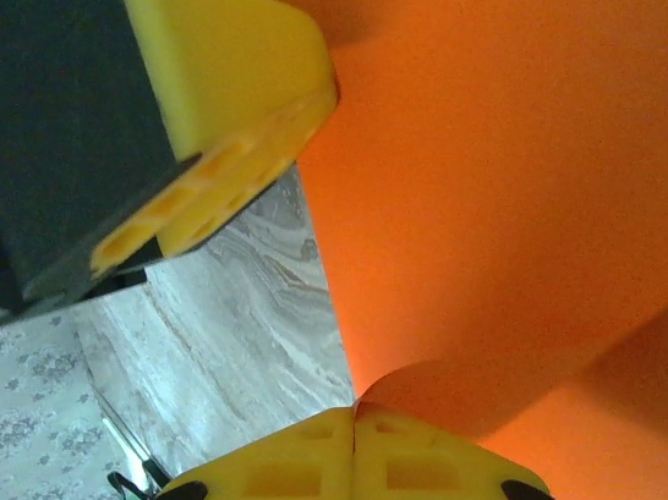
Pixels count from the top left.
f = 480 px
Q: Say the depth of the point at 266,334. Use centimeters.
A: ~19.1 centimeters
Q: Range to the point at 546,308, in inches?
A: ~3.6 inches
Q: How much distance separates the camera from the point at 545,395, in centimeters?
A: ~9.7 centimeters
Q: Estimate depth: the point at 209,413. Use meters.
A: ~0.283 meters
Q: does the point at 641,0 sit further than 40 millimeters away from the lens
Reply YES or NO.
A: YES
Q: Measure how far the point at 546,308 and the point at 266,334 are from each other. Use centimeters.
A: ~12.2 centimeters
